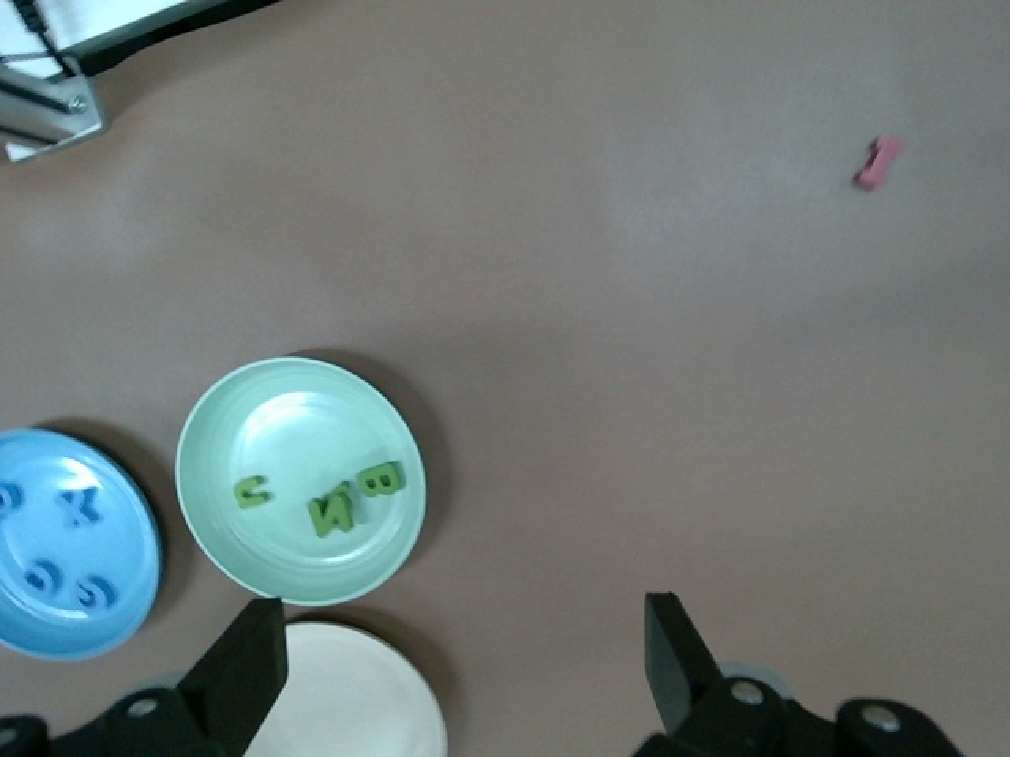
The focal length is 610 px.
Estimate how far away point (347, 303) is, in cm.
46.7
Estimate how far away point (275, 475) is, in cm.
49.0
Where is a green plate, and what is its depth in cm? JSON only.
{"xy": [300, 425], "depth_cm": 48.1}
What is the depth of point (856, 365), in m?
0.44
